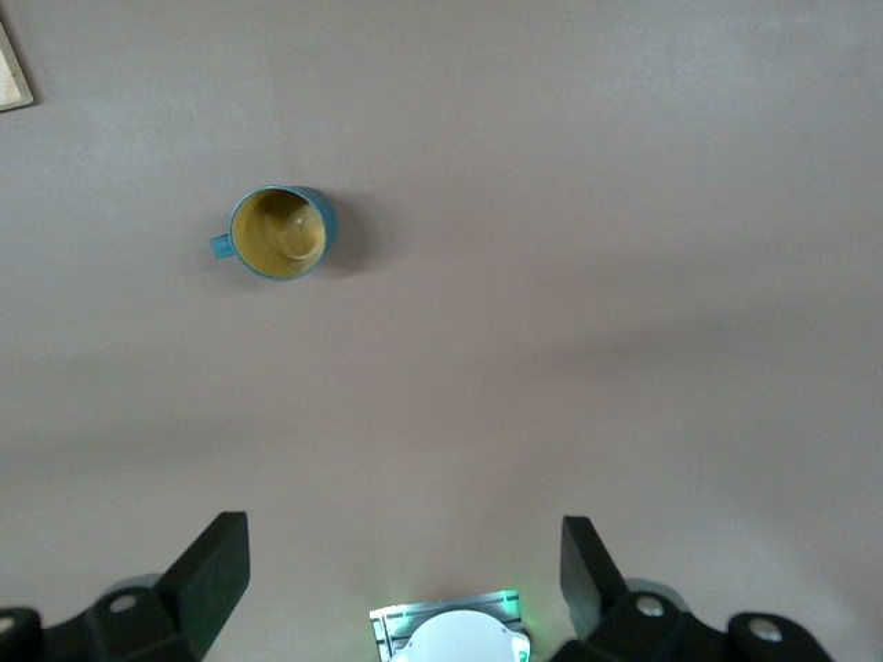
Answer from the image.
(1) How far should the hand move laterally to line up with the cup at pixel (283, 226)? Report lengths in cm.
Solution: Estimate: 15.0cm to the left.
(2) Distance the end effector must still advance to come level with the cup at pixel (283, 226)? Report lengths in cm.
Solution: 40.0cm more.
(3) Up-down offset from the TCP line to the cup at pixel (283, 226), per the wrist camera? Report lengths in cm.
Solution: That's 12.3cm up, gripper frame.
